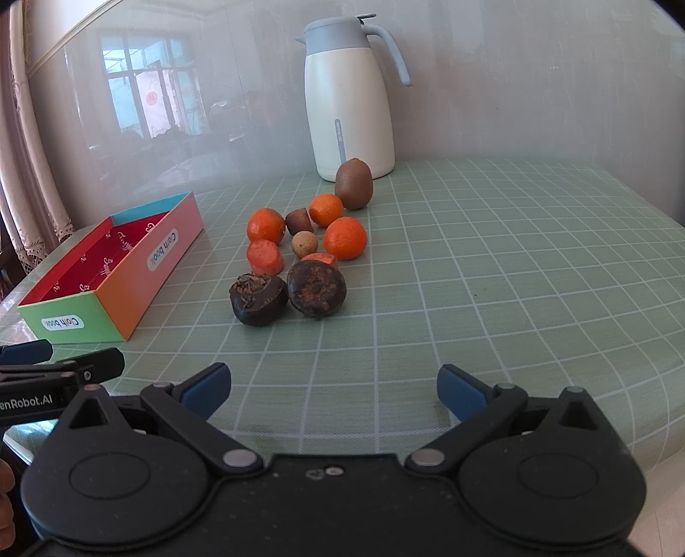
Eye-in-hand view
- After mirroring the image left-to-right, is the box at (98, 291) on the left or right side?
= right
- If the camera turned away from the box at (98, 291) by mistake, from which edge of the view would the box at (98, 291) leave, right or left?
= left
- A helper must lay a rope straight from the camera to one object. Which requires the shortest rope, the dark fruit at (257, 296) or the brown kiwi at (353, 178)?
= the dark fruit
